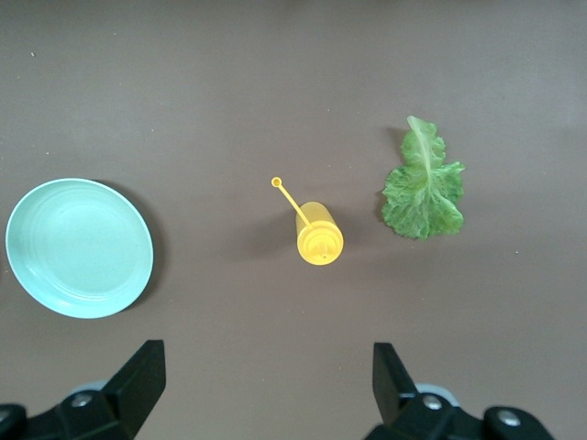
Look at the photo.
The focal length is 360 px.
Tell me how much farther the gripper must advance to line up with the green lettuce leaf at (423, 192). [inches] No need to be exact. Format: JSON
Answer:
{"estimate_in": 13}
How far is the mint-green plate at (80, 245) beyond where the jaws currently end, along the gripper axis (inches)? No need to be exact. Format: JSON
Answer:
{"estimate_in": 13}
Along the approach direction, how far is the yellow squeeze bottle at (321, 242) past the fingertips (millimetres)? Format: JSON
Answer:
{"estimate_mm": 194}
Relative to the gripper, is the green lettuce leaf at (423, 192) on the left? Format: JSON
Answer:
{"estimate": false}
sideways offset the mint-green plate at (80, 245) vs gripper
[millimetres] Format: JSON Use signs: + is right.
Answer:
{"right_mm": -292}
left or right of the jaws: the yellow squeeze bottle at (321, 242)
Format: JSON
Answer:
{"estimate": "right"}
